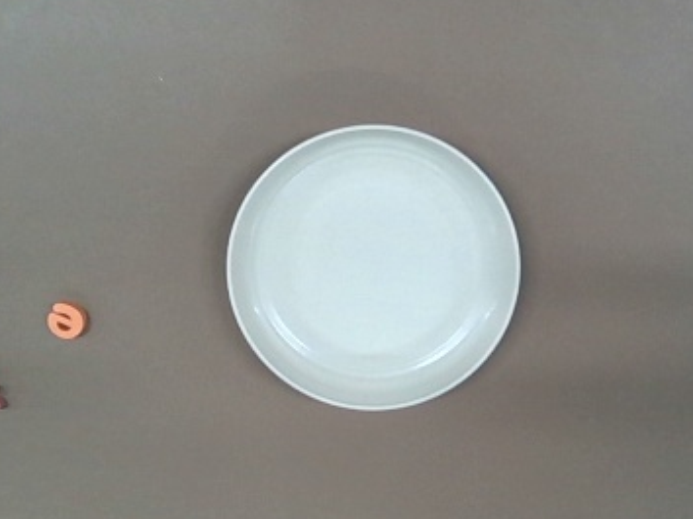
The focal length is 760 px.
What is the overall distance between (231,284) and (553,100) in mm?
251

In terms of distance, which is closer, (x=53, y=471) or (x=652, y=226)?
(x=652, y=226)

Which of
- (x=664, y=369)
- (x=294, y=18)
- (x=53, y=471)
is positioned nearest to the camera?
(x=294, y=18)

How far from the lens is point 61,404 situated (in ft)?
1.883

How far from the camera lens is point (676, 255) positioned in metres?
0.527

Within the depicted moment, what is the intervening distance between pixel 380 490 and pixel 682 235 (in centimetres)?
29.2

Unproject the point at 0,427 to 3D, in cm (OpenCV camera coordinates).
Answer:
(-26.0, 12.7, 58.0)

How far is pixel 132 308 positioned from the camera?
1.821ft

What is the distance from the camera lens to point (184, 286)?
550 mm

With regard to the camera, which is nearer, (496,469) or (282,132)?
(282,132)

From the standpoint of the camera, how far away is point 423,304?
21.22 inches

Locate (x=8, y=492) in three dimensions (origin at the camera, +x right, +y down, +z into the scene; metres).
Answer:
(-0.261, 0.181, 0.592)

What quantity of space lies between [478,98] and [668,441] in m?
0.294

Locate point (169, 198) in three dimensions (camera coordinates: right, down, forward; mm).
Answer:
(-122, -42, 537)

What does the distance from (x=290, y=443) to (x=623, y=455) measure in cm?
25.3

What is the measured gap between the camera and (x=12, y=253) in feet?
1.805

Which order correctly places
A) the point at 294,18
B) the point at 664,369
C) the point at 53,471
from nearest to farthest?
the point at 294,18, the point at 664,369, the point at 53,471

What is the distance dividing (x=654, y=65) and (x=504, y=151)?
0.115 metres

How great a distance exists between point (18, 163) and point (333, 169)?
21.8cm

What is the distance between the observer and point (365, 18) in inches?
19.89

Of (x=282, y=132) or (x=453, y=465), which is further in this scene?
(x=453, y=465)

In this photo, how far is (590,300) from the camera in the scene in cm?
53.6

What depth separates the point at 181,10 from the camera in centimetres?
51.0
